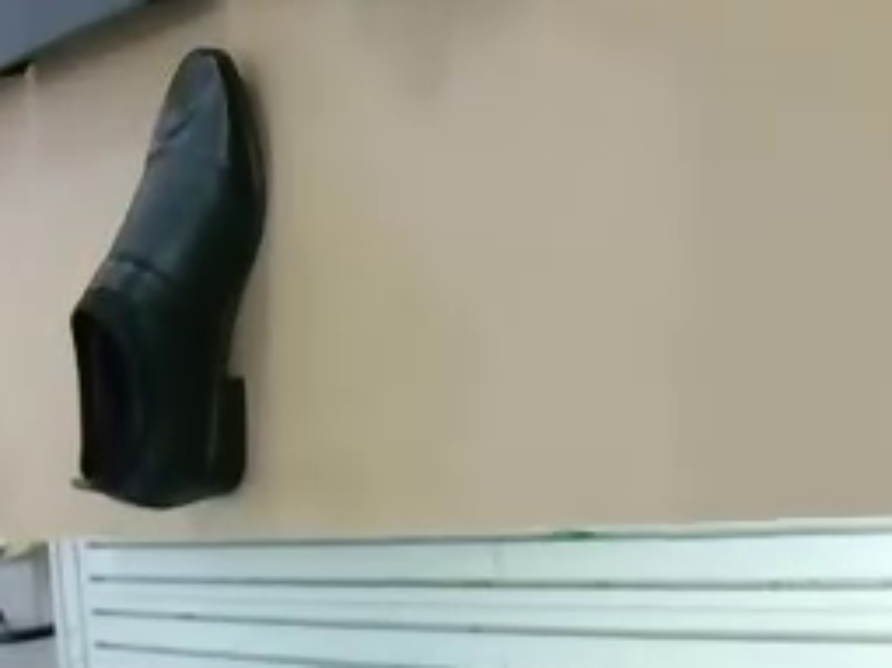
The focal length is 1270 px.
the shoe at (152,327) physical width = 83 millimeters
